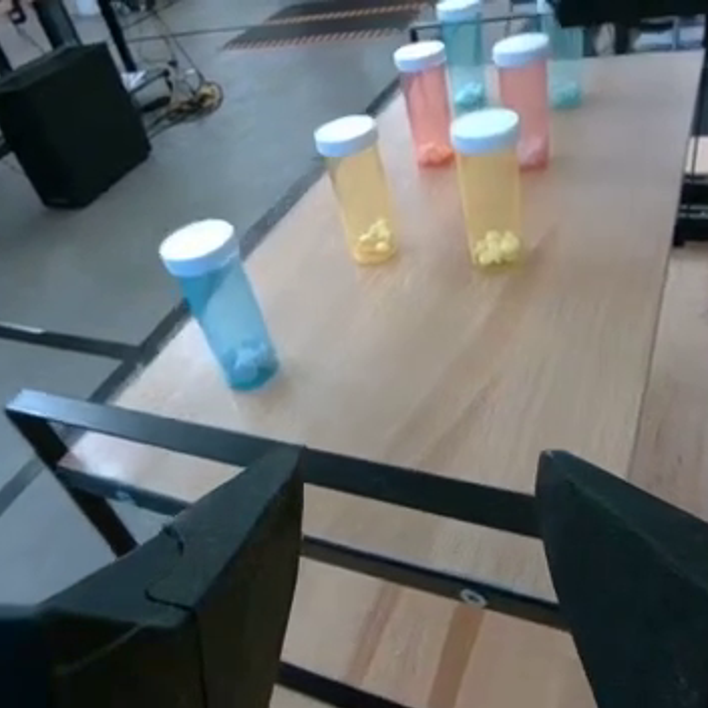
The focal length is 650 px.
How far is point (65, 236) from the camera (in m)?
2.68
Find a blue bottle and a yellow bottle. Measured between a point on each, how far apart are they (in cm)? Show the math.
Blue bottle: at (469, 93), depth ≈ 40.6 cm
Yellow bottle: at (481, 131), depth ≈ 24.0 cm
Gap in the image plane ≈ 8.7 cm
Depth gap = 40.6 - 24.0 = 16.6 cm
Total distance = sqrt(gap in the image plane^2 + depth gap^2) = sqrt(8.7^2 + 16.6^2) = 18.7 cm
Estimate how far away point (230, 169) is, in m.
2.83
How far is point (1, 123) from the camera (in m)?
2.68
